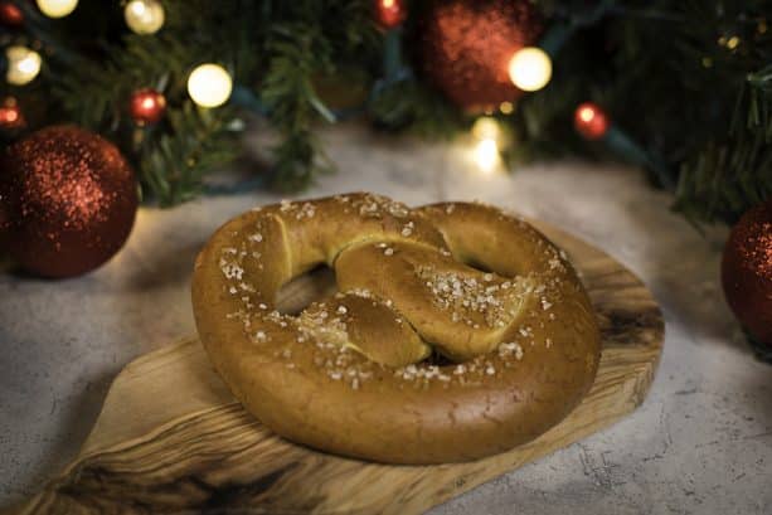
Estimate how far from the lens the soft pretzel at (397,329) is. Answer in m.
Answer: 0.487 m
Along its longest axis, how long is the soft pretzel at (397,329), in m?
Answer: 0.155 m
